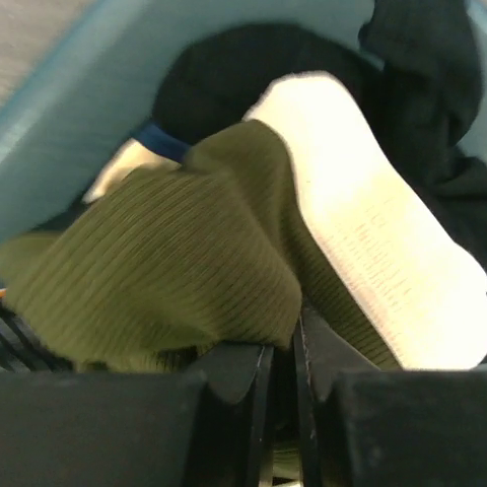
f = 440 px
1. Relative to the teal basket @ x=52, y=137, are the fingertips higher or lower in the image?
Lower.
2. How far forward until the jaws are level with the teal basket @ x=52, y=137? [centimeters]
4 cm.
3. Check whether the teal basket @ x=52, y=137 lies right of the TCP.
No.
